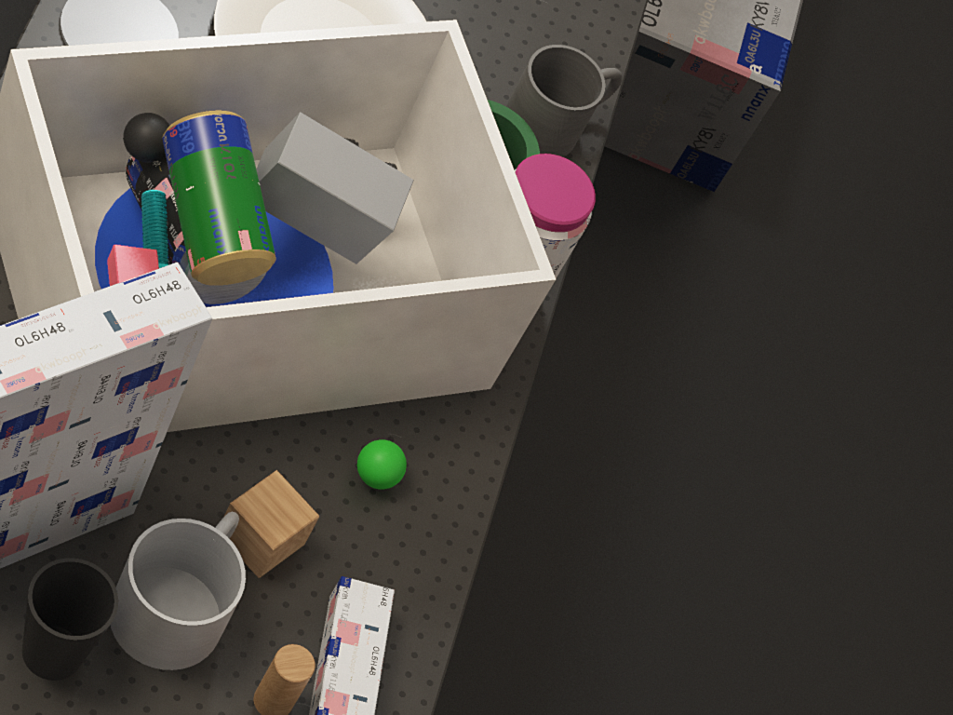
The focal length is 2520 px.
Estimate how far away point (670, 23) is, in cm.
299.5
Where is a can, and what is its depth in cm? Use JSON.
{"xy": [219, 197], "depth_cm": 191.5}
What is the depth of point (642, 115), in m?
3.090
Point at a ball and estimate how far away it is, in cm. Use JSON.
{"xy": [382, 464], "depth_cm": 201.6}
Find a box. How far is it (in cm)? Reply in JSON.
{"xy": [330, 188], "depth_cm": 198.5}
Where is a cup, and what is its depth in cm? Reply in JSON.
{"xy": [67, 611], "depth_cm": 187.5}
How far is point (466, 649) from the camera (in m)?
2.717
